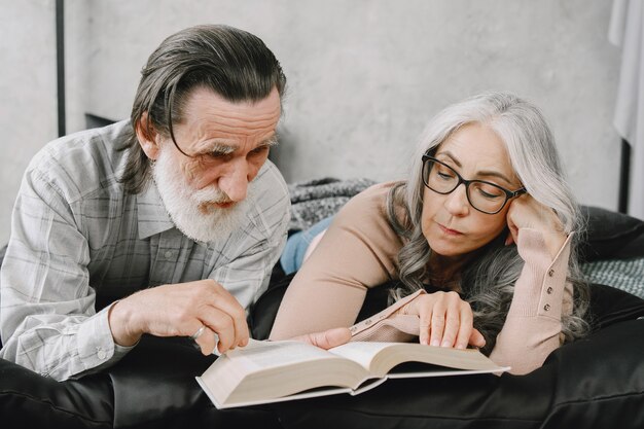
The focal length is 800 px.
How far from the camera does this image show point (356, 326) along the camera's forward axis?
1.53 meters

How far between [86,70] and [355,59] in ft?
3.72

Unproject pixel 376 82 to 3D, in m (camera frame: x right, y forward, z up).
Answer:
(0.23, 3.46, 0.57)

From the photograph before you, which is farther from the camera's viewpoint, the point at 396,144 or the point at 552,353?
the point at 396,144

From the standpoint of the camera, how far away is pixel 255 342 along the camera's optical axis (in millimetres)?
1242

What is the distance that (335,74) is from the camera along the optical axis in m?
3.47

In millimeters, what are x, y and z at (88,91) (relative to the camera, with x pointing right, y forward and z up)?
(-980, 3355, 519)

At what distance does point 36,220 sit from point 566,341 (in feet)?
3.46

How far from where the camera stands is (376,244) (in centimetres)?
174

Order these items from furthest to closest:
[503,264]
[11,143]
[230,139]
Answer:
1. [11,143]
2. [503,264]
3. [230,139]

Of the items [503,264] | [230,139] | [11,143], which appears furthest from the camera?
[11,143]

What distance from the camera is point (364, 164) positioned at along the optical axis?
355 cm

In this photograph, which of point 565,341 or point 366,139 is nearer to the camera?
point 565,341

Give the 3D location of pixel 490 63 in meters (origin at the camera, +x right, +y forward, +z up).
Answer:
(0.72, 3.39, 0.64)

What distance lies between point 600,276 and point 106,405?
138 centimetres

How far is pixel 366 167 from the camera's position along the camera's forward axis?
3551 millimetres

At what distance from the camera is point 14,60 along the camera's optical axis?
3117 millimetres

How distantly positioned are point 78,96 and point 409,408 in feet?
8.30

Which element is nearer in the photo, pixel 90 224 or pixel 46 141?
pixel 90 224

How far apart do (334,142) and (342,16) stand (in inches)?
21.3

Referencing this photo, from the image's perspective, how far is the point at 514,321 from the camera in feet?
5.17

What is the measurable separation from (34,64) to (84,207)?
74.4 inches

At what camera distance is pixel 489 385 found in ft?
4.15
